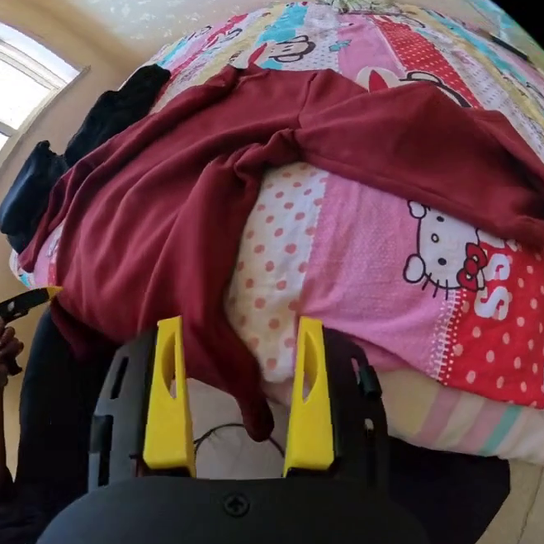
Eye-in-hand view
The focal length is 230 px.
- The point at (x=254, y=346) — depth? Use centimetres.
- I'd estimate 17 centimetres.
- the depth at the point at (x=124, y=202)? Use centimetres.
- Roughly 27 centimetres from the viewpoint.
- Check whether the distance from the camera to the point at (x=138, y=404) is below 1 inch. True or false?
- False
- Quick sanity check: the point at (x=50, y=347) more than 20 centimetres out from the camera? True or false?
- True
